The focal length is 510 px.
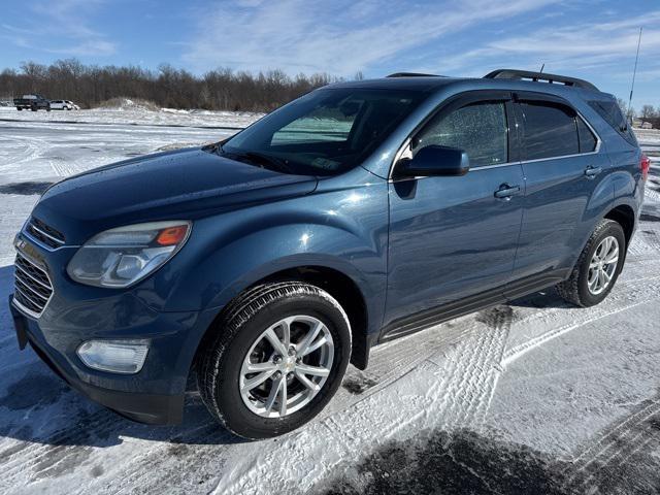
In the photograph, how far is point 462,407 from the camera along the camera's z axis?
2.90 m

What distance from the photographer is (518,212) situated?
11.0 feet

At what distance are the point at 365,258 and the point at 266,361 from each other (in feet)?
2.38

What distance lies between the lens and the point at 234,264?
2.24m

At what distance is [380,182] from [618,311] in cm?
288

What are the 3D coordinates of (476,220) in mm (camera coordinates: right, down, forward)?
(900, -167, 3109)

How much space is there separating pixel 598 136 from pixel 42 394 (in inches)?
169

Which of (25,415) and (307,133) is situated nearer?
(25,415)

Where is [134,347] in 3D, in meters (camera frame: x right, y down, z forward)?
(-0.84, 0.43, 2.19)

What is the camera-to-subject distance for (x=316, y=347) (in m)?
2.63

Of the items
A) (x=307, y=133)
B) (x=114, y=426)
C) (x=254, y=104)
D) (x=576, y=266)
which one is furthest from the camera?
(x=254, y=104)

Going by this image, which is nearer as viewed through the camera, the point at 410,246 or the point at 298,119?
the point at 410,246

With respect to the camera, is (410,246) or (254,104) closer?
(410,246)

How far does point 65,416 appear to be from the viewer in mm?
2711

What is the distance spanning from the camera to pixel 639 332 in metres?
3.95

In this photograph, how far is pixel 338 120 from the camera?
11.5 feet

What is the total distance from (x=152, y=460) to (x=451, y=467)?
1438 mm

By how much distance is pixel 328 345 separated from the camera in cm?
270

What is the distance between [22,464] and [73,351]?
2.06 feet

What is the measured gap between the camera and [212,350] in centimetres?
231

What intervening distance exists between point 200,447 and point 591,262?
11.2ft

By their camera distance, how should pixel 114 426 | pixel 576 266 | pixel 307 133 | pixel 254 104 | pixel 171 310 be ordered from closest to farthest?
pixel 171 310 → pixel 114 426 → pixel 307 133 → pixel 576 266 → pixel 254 104

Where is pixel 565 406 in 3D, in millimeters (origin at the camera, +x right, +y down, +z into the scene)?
(1375, 929, 2963)
